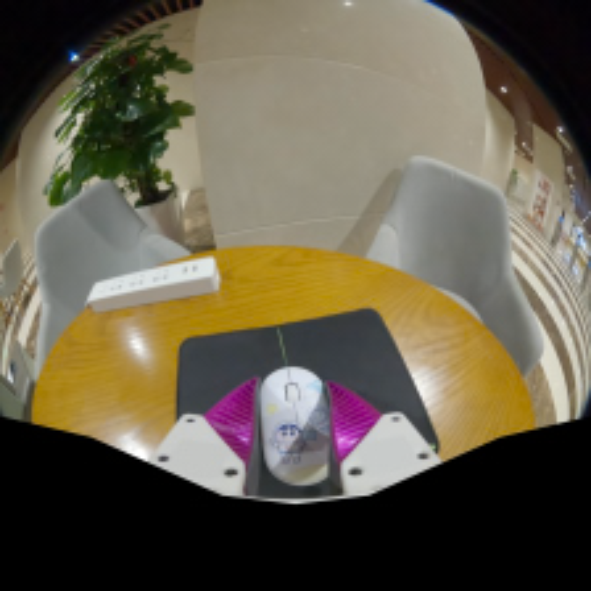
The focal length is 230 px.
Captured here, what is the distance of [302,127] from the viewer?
1.900 feet

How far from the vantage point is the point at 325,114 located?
560 mm

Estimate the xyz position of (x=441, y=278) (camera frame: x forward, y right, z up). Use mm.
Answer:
(795, 587, 66)

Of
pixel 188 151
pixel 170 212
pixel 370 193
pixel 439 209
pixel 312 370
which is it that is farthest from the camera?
pixel 188 151

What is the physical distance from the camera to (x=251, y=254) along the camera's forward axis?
0.367 metres

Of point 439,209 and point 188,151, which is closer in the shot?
point 439,209

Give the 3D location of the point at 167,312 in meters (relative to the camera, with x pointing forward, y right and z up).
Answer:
(0.280, -0.175, -0.024)

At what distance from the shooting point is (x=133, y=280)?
283 mm

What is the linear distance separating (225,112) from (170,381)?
67.0 cm

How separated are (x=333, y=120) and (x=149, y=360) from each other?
31.16 inches

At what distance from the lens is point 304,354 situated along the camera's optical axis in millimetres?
239

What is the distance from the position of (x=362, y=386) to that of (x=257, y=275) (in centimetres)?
20.9

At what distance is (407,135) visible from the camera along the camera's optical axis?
2.176ft

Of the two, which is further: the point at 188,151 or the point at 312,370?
the point at 188,151

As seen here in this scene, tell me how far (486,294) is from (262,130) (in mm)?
996

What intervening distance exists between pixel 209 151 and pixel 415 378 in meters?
0.722

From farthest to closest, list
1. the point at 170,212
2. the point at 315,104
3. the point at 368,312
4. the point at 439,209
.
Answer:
the point at 170,212
the point at 439,209
the point at 315,104
the point at 368,312

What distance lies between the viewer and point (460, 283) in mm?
767

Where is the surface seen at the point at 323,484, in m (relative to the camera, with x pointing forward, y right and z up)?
(0.145, 0.023, -0.161)

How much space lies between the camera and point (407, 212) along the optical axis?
27.83 inches

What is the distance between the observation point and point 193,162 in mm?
2563

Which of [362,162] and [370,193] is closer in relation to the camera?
[362,162]

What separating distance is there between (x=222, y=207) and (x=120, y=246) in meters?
0.468
